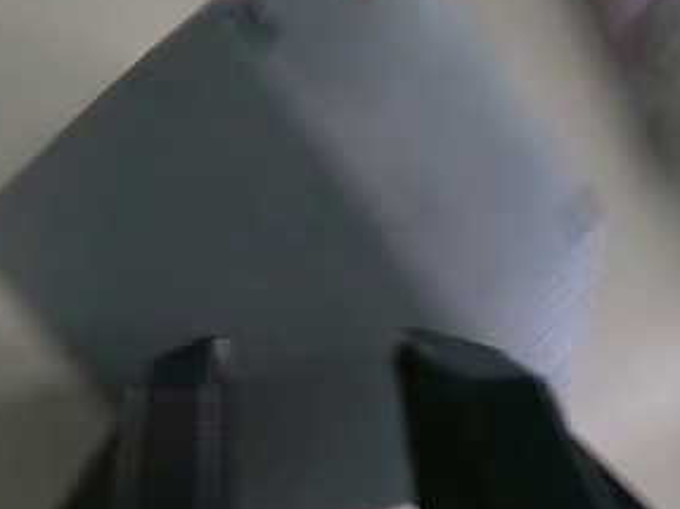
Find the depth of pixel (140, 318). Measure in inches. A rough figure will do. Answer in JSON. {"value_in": 4}
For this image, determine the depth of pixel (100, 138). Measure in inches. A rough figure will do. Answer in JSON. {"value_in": 4}
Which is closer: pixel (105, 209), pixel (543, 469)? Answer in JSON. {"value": "pixel (543, 469)"}
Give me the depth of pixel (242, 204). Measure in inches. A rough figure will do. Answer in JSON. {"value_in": 4}
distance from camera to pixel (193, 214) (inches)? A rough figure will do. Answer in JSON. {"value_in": 4}
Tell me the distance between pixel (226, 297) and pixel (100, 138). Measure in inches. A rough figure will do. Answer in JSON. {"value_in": 1}
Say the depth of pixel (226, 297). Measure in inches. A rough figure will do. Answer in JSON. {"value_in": 4}
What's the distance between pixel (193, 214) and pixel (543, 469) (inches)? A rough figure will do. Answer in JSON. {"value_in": 2}
